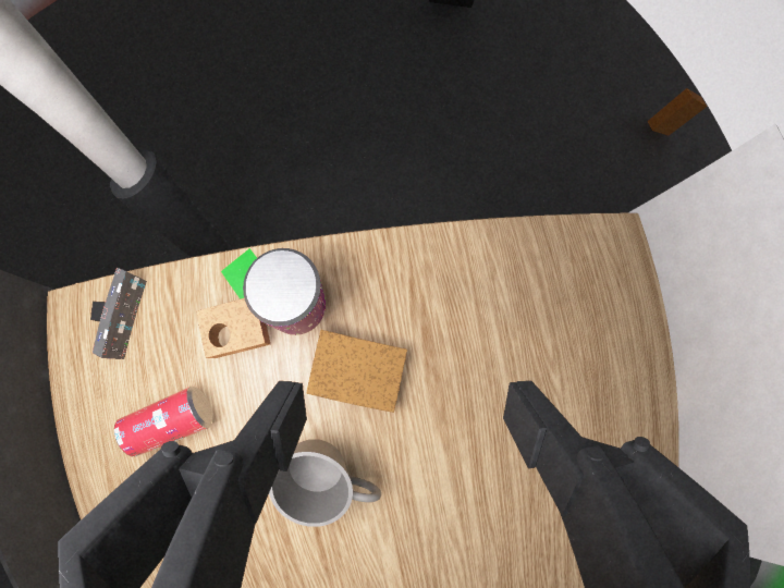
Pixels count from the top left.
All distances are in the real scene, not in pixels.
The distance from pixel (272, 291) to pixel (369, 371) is 6 inches.
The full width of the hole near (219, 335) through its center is 1 inch.
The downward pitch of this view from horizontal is 76 deg.
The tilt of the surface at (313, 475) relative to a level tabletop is 0 deg.
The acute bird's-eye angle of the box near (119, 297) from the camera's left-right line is 75 deg.
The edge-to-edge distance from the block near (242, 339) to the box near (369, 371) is 2 inches.
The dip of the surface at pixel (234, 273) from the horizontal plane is 0 deg.
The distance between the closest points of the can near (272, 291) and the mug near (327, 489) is 5 inches.
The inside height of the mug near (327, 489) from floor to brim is 3 inches.
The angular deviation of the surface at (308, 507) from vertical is 4 deg.
